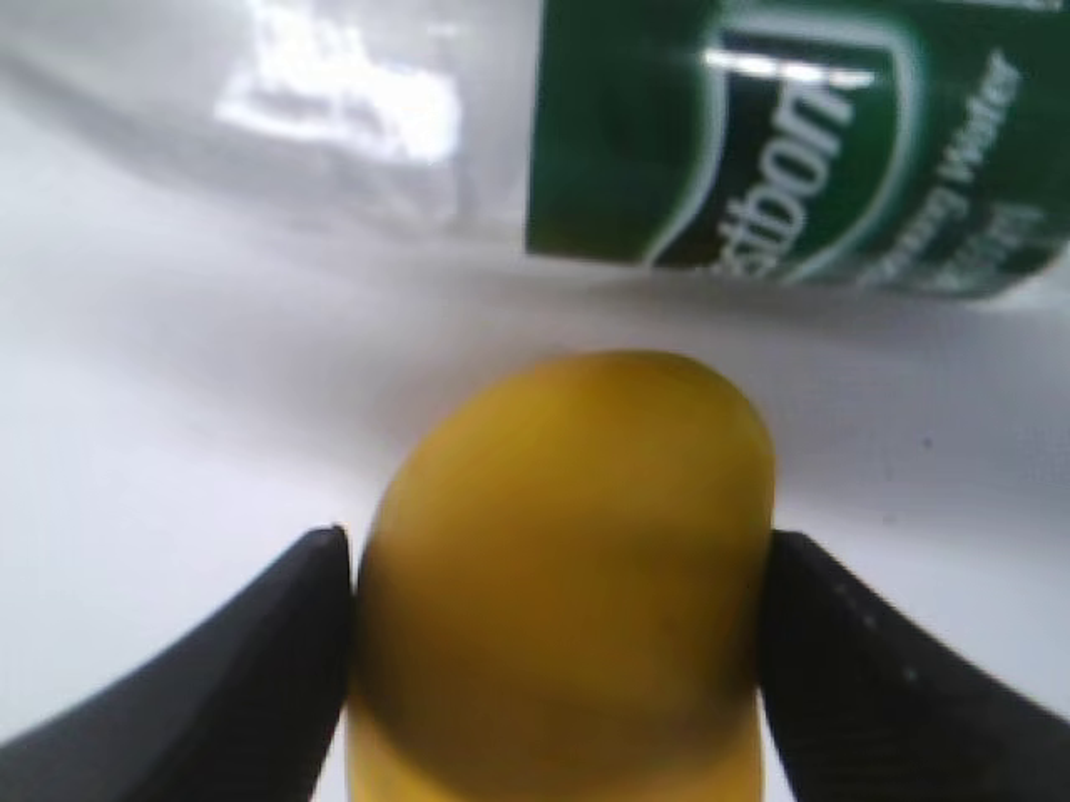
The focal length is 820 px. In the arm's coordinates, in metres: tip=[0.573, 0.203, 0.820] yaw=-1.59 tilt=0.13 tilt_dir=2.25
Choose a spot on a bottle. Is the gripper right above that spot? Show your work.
Bottle: pixel (856, 142)
Where the gripper would land: (550, 590)
Gap right in the image: about 0.029 m
Gap up in the image: about 0.067 m
Image right, in the arm's axes = (cos(yaw), sin(yaw)) = (cos(-1.59), sin(-1.59)) = (-0.019, -1.000)
Image up, in the arm's axes = (-sin(yaw), cos(yaw)) = (1.000, -0.019)
Move = gap right * image right + gap up * image up = 0.029 * (-0.019, -1.000) + 0.067 * (1.000, -0.019) = (0.066, -0.030) m
Target = tip + move = (0.573, 0.203) + (0.066, -0.030) = (0.639, 0.173) m
Distance to move = sqrt(0.066^2 + (-0.030)^2) = 0.072 m
Lined up (within 0.02 m)? 0.072 >= 0.02, so no
